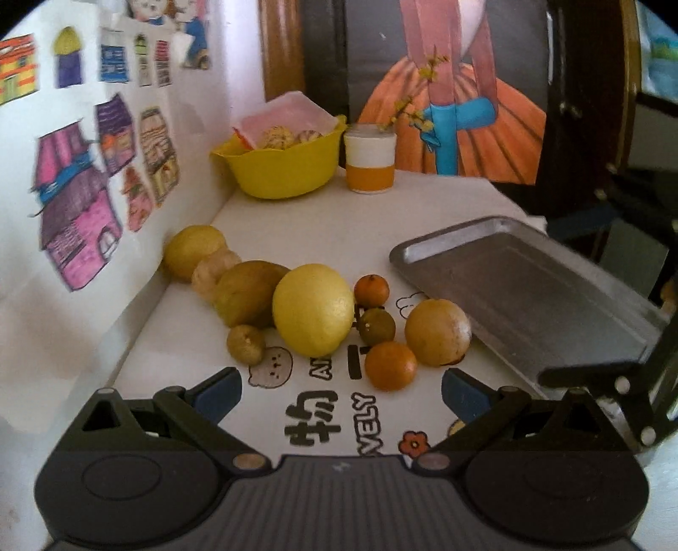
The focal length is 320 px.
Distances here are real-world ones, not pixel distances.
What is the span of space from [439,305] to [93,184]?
264 mm

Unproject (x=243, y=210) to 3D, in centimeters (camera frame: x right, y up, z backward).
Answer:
(-14.9, 12.8, -45.3)

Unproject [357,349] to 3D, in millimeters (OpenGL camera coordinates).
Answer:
(12, -40, -226)

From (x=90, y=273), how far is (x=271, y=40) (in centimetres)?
51.5

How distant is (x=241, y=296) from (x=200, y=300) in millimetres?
90

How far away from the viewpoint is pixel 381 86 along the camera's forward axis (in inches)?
26.15

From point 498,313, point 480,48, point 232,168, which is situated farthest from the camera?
point 480,48

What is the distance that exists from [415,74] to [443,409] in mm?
792

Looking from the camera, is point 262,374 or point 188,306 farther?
point 188,306

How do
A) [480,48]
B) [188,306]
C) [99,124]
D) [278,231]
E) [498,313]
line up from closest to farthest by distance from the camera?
[99,124], [498,313], [188,306], [278,231], [480,48]

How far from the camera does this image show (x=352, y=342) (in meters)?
0.23

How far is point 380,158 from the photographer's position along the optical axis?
0.45 meters

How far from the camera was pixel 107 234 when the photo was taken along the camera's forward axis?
0.19m

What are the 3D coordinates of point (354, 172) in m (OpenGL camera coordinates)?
(0.021, 0.189, -0.466)

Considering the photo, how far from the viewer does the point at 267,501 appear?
0.04 m

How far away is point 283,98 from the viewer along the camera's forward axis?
0.44 meters

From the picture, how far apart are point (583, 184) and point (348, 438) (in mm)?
1016

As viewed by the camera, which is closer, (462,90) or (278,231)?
(278,231)

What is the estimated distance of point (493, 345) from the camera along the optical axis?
20.2 cm

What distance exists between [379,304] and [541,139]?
0.89 meters

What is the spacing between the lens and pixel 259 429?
17.3 cm

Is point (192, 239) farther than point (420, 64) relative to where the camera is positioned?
No

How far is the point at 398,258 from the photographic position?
0.990 feet
